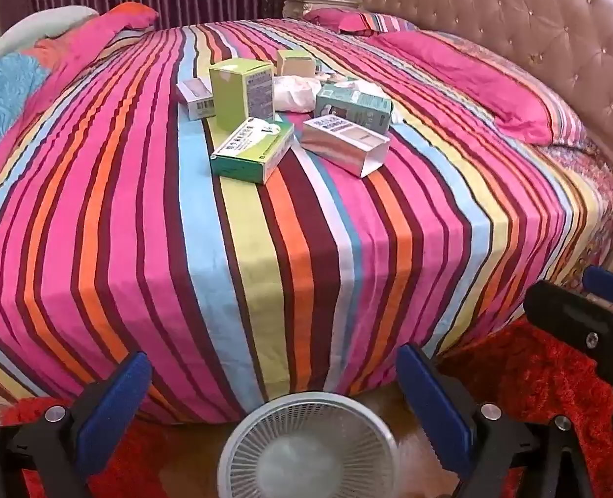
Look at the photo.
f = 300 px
Please tell me the depth of the spot at pixel x=309, y=470 as seen from the camera. [inches] Return JSON. Answer: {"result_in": 19.3}
Please tell me the depth of the spot at pixel x=62, y=67 as seen from the camera. [inches] Return JSON. Answer: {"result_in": 17.8}
Please tell me the depth of the spot at pixel x=24, y=250 as seen from the camera. [inches] Return JSON. Answer: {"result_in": 7.6}
Please tell me the depth of the spot at pixel x=166, y=48 as seen from the camera. [inches] Return JSON. Answer: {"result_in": 27.1}
Please tell me the depth of the spot at pixel x=281, y=268 as seen from the camera. [inches] Return JSON. Answer: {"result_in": 9.1}
Please tell me the depth of the spot at pixel x=119, y=227 as seen from the camera. [inches] Return JSON. Answer: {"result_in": 8.7}
